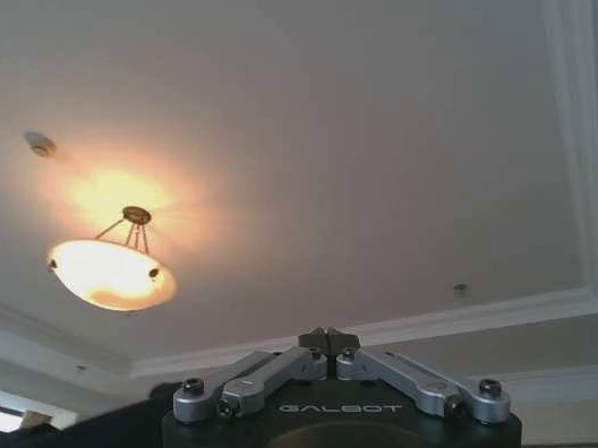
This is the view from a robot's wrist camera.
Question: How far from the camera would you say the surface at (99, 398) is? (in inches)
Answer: I'd estimate 180.7 inches.

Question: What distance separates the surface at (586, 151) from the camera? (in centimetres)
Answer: It's roughly 154.1 centimetres from the lens.

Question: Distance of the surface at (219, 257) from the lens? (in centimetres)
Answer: 241.5 centimetres from the camera.

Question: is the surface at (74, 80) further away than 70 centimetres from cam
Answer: Yes.

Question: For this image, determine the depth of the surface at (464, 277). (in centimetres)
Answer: It's roughly 239.0 centimetres from the lens.

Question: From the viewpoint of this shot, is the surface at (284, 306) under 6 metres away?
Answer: Yes.

